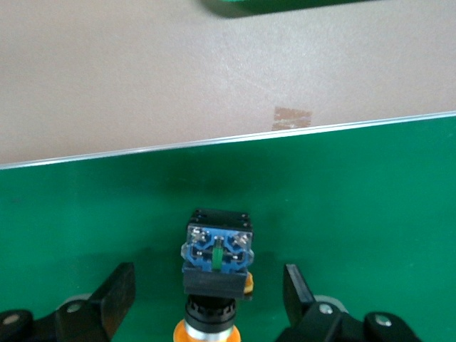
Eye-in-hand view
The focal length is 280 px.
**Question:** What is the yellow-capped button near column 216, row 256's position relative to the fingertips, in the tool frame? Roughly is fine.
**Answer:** 0 centimetres right, 2 centimetres up, 3 centimetres back

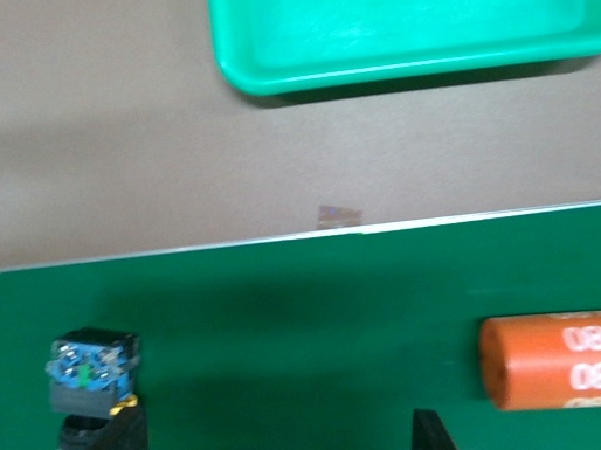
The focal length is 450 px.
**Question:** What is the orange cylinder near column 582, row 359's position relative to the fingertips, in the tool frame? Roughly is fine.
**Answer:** 14 centimetres right, 1 centimetre up, 5 centimetres forward

